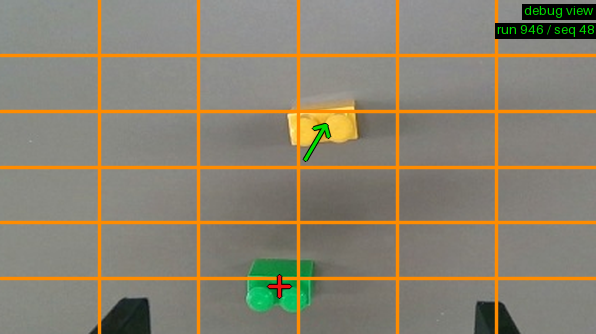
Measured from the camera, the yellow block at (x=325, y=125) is 51.6cm away.
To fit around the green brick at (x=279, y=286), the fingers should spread 6.6cm.
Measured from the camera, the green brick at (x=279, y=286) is 54.4cm away.
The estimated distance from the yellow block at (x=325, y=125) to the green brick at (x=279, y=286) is 16.9cm.
